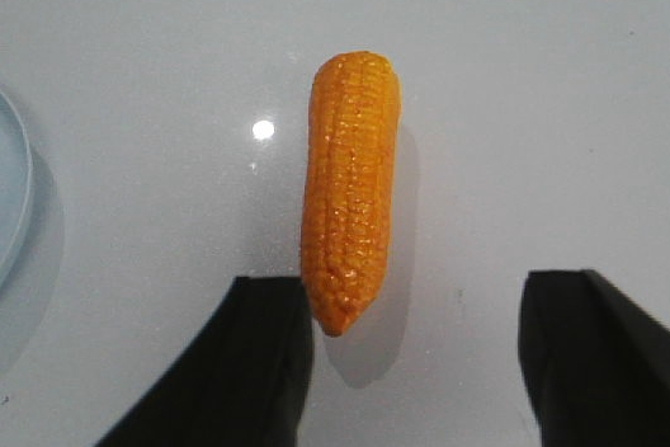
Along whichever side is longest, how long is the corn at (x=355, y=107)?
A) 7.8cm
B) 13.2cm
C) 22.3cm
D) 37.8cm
B

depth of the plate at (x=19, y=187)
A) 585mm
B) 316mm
B

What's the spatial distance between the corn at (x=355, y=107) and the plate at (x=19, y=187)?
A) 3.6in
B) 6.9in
B

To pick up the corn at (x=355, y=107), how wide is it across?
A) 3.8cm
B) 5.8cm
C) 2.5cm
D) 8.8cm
A

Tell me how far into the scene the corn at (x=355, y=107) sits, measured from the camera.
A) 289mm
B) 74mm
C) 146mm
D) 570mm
A

